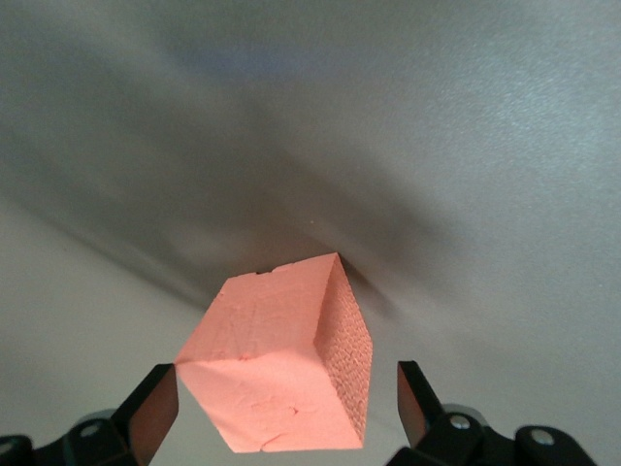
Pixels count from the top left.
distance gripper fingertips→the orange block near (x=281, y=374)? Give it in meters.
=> 0.031 metres
